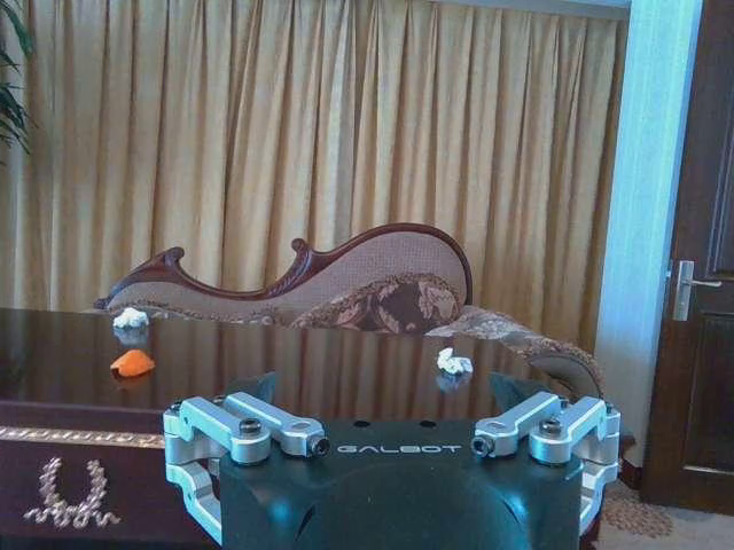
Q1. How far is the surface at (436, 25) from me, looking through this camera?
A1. The depth is 8.4 ft.

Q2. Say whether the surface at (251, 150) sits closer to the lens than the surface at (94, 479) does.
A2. no

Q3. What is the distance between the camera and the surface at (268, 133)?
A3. The surface at (268, 133) sits about 8.3 ft away.

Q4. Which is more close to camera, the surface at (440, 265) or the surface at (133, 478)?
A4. Looks like the surface at (133, 478).

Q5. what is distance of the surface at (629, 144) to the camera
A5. Around 7.0 ft.

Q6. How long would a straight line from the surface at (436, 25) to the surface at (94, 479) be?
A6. roughly 9.0 ft

